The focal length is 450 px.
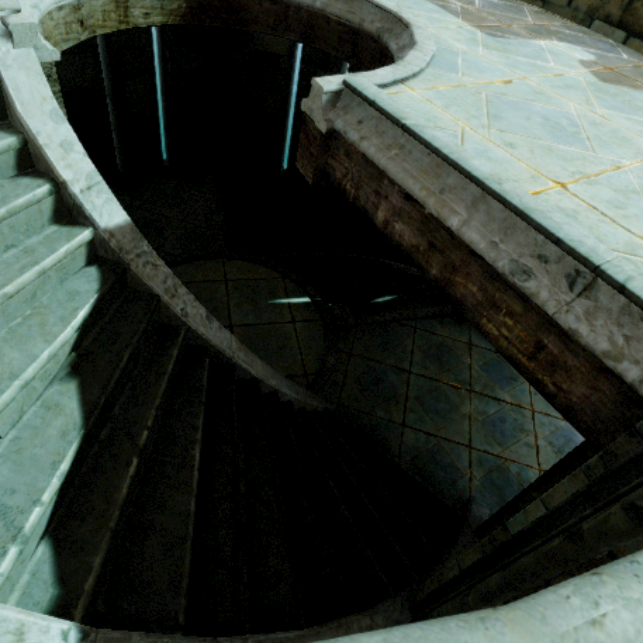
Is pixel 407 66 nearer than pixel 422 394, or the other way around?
pixel 407 66

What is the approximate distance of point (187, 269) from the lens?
7.69 meters

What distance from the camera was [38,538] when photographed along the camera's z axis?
253 cm

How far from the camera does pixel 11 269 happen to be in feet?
8.86

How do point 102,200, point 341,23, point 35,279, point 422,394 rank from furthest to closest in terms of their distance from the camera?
point 422,394 → point 341,23 → point 102,200 → point 35,279

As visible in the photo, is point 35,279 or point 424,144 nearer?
point 424,144

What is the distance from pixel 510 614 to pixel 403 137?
2.20 m

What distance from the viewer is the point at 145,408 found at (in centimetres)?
317

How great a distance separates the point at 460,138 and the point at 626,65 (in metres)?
3.09

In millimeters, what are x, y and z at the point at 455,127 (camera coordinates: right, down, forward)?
(822, -1211, 2707)

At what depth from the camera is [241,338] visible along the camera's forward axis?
695 cm

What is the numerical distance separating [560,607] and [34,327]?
2.95 metres

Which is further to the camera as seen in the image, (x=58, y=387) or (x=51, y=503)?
(x=58, y=387)

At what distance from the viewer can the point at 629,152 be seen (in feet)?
9.39

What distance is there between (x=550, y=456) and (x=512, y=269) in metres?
5.52

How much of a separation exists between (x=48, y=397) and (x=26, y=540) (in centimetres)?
80

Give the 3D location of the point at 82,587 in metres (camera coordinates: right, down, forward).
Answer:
(-1.27, 1.38, 2.48)

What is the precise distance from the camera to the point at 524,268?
2021 millimetres

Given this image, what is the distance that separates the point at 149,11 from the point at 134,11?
0.18m

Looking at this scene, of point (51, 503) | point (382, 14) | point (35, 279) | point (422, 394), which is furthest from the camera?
point (422, 394)

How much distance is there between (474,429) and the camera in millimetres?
6657

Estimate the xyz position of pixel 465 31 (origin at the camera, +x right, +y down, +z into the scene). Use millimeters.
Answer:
(1422, -2891, 4258)

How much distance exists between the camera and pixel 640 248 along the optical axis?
2.13 m
